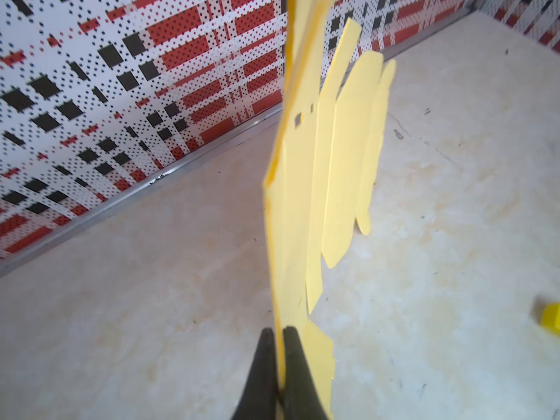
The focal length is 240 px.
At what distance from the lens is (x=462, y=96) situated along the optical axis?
1.424ft

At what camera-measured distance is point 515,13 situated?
52.8cm

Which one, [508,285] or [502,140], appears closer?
[508,285]

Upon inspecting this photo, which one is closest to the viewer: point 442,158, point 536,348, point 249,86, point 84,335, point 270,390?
point 270,390

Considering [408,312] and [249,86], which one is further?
[249,86]

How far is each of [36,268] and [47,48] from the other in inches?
11.71

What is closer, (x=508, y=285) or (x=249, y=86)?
(x=508, y=285)

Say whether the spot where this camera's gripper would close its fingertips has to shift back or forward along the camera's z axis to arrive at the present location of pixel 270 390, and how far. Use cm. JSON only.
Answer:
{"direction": "back", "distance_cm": 3.0}

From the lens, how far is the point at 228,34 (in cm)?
34.6

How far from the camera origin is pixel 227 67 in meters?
0.384

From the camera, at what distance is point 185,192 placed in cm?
39.6

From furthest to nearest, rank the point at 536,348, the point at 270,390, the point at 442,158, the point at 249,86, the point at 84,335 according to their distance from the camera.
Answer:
the point at 249,86
the point at 442,158
the point at 84,335
the point at 536,348
the point at 270,390

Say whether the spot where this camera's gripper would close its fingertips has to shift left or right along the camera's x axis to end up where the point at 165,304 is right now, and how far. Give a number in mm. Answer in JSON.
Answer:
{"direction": "left", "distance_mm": 157}

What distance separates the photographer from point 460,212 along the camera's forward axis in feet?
1.145

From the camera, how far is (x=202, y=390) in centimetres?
28.5

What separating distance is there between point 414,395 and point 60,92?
52.9 cm

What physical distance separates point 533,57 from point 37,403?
0.953 meters

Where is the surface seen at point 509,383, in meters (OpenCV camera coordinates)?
(0.257, 0.182, 0.268)

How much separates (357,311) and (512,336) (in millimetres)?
180

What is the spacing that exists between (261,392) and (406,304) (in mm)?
302

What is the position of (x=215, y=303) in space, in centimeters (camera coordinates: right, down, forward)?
(-8.7, 11.9, 32.3)

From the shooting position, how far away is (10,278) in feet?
1.176

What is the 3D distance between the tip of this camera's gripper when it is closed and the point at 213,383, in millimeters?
254

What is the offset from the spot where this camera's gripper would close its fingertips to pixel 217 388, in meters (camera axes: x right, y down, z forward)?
(-0.074, 0.149, 0.190)

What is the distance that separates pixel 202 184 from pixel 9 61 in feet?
0.782

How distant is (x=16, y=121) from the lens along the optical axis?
276mm

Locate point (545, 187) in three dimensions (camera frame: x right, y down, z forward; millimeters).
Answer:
(398, -32, 355)
